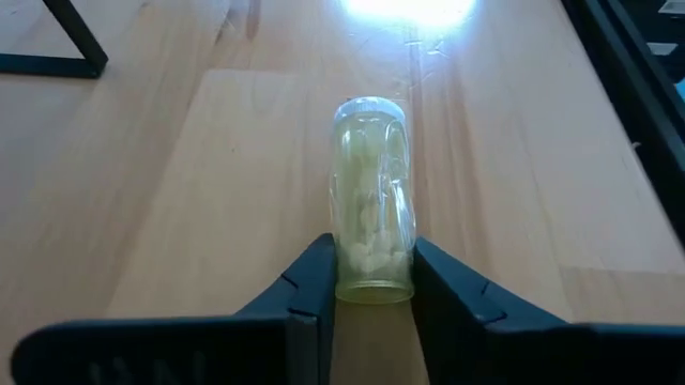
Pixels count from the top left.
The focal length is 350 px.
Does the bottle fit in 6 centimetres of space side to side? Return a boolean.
True
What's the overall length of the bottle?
7 centimetres.
